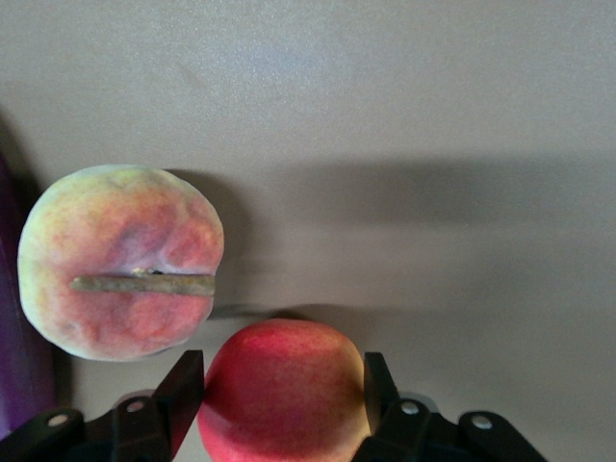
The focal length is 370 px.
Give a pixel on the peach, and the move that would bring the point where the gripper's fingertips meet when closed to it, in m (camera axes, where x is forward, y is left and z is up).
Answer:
(121,261), offset (-0.037, 0.054, 0.050)

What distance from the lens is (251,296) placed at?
19.7cm

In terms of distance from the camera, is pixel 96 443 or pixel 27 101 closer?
pixel 96 443

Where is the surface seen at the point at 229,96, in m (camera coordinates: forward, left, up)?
(0.170, 0.037, 0.062)

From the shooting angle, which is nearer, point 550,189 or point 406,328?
point 550,189

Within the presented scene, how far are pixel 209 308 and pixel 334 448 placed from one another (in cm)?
7.2

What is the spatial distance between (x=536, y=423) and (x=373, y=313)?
11.2 centimetres

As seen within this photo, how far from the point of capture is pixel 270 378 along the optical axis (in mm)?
142

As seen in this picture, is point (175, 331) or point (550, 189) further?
point (550, 189)

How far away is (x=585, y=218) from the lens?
171mm

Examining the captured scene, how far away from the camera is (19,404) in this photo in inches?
7.65

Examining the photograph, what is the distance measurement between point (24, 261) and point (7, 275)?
0.223 ft

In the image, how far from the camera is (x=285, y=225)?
0.606ft

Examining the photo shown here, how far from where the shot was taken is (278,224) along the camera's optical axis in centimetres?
18.5

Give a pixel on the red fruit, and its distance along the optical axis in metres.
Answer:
(284, 384), 0.140 metres

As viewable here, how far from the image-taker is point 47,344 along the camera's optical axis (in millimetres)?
200

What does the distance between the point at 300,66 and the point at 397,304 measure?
0.124m

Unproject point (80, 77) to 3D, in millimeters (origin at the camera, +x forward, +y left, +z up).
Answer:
(174, 108, 73)

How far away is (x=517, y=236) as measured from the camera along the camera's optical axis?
17.6 centimetres
